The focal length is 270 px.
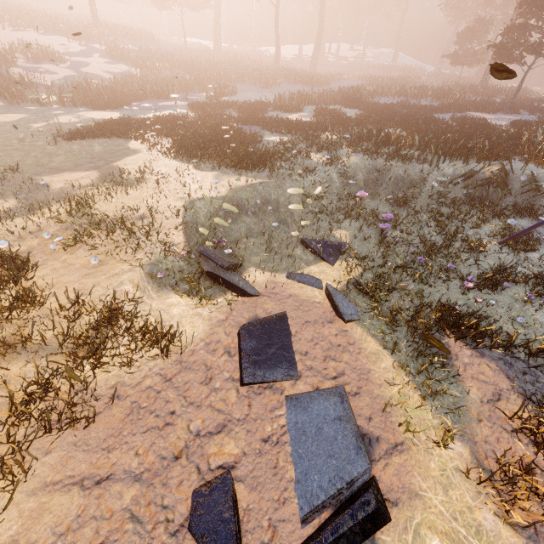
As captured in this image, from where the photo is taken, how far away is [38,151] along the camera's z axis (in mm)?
12641

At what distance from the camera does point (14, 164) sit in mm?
11594

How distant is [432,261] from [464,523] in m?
6.28

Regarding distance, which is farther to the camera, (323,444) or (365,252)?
(365,252)

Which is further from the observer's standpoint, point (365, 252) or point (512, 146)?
point (512, 146)

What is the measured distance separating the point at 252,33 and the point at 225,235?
89.0 meters

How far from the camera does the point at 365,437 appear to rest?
173 inches

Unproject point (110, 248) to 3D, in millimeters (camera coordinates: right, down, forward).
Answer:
(-4463, -644, 7496)

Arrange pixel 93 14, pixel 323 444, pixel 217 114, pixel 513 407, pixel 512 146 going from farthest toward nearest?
pixel 93 14 → pixel 217 114 → pixel 512 146 → pixel 513 407 → pixel 323 444

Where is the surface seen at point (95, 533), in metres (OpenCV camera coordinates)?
(-2.13, 3.16, 3.29)

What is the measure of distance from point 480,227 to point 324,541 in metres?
10.7

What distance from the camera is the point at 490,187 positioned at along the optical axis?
39.4 feet

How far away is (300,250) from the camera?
8.48 m

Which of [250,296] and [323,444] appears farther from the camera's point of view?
[250,296]

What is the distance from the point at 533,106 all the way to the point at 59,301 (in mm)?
38796

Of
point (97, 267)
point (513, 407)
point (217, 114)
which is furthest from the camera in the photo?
point (217, 114)

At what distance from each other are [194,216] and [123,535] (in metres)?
7.03

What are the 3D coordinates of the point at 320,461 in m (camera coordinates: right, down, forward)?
(0.73, 2.85, 4.08)

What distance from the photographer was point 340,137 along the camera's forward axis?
15.6 meters

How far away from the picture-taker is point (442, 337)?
598 centimetres

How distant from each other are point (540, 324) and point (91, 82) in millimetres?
34439

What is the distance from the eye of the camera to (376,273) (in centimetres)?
768

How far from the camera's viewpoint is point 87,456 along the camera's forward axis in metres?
4.00
